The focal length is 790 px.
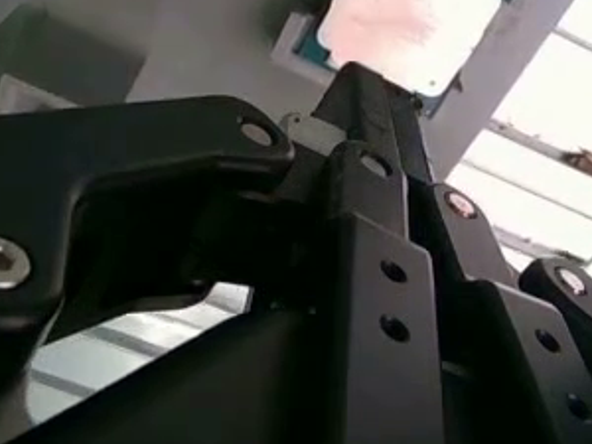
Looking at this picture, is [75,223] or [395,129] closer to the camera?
[75,223]

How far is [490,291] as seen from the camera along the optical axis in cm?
10.3

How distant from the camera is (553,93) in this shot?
25.3 centimetres

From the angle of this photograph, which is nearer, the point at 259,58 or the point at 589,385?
the point at 589,385

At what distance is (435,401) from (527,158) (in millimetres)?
207

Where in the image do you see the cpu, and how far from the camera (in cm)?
[405, 8], 21.7 cm

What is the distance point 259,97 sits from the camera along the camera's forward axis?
25.4cm

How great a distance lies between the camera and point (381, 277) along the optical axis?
9.4 cm

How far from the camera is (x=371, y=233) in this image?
10.1 centimetres

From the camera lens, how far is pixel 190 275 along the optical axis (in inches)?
4.54

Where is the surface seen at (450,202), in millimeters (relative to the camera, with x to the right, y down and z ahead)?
(26, -4, 132)

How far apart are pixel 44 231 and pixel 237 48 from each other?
0.570 ft

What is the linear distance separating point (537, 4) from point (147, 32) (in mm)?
120

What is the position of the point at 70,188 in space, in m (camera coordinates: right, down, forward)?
(-0.025, -0.004, 0.086)

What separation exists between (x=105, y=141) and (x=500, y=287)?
0.05 metres

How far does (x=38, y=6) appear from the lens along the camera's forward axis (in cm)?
24.0

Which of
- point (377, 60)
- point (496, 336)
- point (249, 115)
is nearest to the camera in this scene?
point (496, 336)

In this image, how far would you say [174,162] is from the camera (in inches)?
3.93
